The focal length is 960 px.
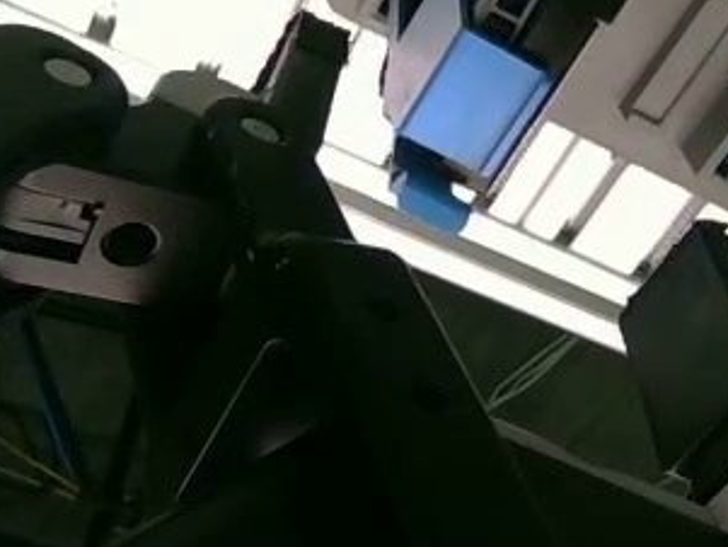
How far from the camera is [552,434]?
1614 millimetres

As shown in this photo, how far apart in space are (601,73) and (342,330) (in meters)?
0.286

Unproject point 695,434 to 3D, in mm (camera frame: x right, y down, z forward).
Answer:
(45, 22, 128)

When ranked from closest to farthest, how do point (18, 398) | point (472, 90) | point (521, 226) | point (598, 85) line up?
point (472, 90) < point (598, 85) < point (521, 226) < point (18, 398)

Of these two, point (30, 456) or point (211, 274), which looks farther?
point (30, 456)

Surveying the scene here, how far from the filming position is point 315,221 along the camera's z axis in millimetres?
105

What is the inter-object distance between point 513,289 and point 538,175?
0.180 feet

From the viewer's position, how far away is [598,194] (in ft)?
1.266

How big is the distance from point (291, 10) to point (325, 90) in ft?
0.746

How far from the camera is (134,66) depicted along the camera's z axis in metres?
0.356

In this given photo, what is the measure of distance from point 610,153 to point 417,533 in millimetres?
325

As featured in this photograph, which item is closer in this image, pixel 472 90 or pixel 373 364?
pixel 373 364

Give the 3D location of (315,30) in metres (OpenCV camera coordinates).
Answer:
(-0.007, -0.034, 0.135)

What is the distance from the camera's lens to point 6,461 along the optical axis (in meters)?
1.618

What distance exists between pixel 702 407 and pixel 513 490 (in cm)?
6.3

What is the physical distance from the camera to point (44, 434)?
5.168ft

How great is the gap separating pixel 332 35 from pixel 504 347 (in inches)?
54.71

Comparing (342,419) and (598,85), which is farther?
(598,85)

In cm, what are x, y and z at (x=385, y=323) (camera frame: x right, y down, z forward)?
(0.2, 0.4, 8.8)

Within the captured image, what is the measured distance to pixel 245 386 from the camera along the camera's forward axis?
3.78 inches

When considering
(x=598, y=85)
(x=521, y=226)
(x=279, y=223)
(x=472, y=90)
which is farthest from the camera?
(x=521, y=226)

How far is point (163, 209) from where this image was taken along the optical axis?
10.3cm

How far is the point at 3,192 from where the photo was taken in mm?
91
